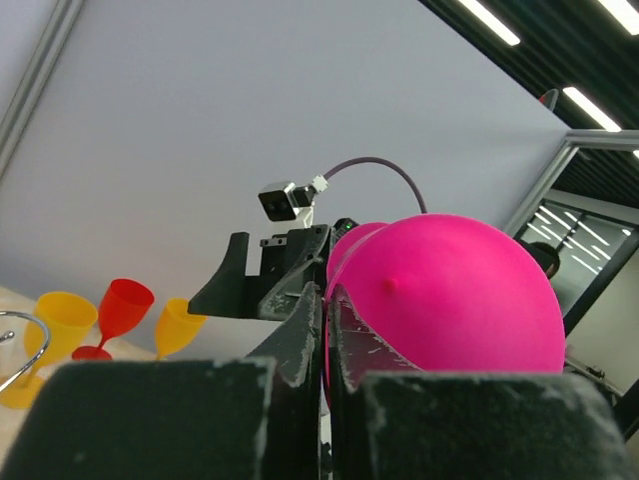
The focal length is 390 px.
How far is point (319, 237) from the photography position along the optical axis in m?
0.398

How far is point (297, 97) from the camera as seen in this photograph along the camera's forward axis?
0.804m

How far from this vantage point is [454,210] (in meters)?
0.932

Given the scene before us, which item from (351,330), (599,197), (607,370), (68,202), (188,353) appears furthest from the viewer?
(599,197)

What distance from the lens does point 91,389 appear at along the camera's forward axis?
3.3 cm

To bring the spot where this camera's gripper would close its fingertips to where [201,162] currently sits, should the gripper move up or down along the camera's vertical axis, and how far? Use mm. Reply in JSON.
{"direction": "up", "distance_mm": 183}

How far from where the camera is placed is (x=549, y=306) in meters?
0.142

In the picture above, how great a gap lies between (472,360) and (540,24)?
3182 mm

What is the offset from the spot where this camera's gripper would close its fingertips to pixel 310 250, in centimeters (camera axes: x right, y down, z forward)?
(-1.6, -0.9, 24.2)

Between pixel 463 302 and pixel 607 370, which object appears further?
pixel 607 370

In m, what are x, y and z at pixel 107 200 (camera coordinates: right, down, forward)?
(-0.459, -0.085, 0.818)

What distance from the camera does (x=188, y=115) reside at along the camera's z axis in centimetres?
78.8

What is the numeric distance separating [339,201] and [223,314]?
1.685 ft

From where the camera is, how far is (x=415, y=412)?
0.031m

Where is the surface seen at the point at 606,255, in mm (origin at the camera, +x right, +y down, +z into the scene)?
(3091, 163, 4228)

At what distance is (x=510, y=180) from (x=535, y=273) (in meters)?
0.883

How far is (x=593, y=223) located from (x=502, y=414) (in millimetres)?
5425

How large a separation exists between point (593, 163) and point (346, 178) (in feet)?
12.606

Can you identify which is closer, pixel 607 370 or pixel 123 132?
pixel 123 132

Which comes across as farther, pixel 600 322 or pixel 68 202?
pixel 600 322

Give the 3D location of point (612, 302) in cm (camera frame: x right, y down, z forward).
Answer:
(301.8, 64.8, 404.1)

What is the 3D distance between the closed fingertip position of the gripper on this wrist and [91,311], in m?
0.608

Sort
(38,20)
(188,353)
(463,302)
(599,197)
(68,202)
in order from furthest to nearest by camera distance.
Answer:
(599,197)
(188,353)
(68,202)
(38,20)
(463,302)

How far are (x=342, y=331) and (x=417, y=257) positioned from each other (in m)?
0.068

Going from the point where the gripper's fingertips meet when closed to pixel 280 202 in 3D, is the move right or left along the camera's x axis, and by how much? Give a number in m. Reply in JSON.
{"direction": "left", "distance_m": 0.052}

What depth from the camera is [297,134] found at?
2.712ft

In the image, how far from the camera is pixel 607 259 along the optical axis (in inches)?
165.42
